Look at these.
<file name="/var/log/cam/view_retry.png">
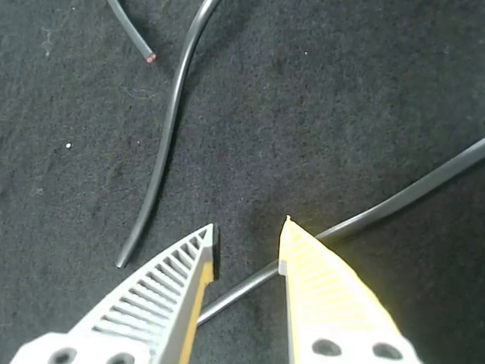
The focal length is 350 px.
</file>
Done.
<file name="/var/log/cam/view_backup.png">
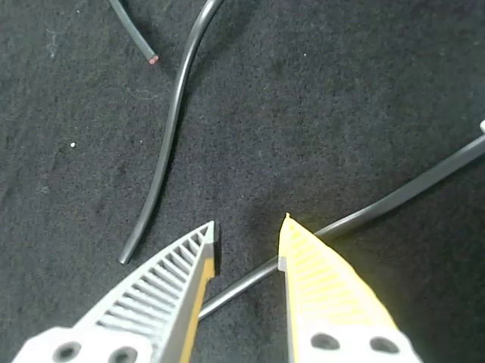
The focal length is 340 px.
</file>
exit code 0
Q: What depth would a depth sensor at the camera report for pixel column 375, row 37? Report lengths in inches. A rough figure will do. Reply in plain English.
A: 5 inches or so.
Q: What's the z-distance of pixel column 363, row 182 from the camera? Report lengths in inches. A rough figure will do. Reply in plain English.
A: About 5 inches.
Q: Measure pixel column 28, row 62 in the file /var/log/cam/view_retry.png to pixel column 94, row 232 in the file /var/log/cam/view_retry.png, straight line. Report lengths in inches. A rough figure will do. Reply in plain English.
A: Best guess: 3 inches.
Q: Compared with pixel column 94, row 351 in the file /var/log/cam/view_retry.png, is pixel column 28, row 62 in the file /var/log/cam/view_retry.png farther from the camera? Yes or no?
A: Yes
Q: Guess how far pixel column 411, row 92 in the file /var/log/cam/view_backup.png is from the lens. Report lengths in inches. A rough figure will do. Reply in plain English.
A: 5 inches or so.
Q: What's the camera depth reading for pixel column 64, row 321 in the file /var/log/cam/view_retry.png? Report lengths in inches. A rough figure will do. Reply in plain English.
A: 6 inches or so.
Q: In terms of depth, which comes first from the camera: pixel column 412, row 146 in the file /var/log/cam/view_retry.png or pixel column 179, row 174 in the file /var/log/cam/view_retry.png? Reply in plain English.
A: Should be pixel column 412, row 146 in the file /var/log/cam/view_retry.png.
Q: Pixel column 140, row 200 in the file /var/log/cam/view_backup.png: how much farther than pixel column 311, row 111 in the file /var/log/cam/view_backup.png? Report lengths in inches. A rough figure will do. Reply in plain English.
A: Roughly 1 inch.
